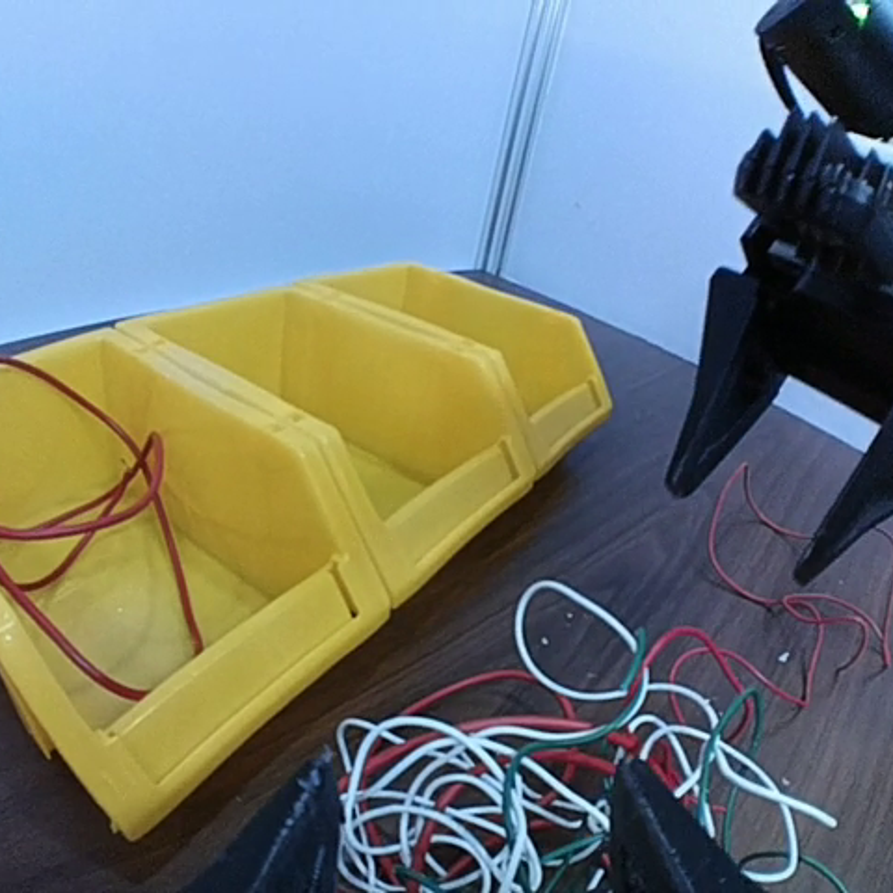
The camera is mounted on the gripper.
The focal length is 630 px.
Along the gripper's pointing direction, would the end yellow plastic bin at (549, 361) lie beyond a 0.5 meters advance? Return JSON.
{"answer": false}

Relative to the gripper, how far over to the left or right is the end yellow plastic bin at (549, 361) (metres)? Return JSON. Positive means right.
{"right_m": 0.049}

